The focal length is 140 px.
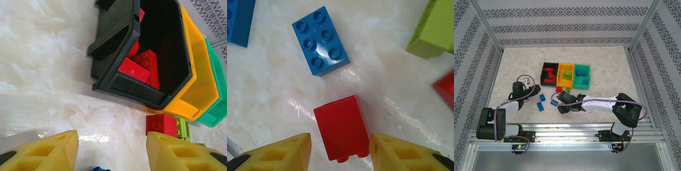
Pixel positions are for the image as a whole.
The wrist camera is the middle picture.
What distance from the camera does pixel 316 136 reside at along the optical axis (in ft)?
0.433

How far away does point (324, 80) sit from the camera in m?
0.131

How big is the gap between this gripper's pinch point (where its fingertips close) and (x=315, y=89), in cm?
5.7

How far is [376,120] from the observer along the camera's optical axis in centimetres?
12.3

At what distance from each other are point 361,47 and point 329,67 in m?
0.036

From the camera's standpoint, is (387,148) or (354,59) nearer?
(387,148)

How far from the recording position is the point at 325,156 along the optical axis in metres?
0.130

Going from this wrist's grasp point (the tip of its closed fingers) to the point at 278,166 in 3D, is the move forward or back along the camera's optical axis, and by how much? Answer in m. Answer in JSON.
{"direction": "back", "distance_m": 0.038}

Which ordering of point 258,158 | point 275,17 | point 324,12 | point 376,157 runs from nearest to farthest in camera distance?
point 258,158 → point 376,157 → point 324,12 → point 275,17

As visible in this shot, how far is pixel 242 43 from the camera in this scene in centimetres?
14.0

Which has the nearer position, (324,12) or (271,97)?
(324,12)

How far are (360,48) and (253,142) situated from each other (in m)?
0.144

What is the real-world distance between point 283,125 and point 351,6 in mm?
131

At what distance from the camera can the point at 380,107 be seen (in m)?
0.122

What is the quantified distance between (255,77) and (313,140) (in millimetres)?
88

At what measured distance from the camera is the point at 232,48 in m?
0.149

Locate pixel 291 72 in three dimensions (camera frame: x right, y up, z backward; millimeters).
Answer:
(-48, 14, -137)

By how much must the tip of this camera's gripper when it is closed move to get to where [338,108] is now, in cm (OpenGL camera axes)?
(-0.2, 2.1, -0.1)

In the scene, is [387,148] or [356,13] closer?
[387,148]

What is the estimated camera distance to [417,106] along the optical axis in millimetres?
117

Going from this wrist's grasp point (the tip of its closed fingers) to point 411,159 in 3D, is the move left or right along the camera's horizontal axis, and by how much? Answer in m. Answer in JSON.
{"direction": "right", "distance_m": 0.030}

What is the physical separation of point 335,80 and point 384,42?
2.17 inches

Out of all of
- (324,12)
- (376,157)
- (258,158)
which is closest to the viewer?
(258,158)

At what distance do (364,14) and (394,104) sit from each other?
3.29 inches

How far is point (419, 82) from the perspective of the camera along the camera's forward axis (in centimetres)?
11.6

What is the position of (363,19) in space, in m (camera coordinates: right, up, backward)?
(0.021, 0.061, -0.125)

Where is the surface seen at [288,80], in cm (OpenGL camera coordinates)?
(-5.2, 0.6, -13.8)
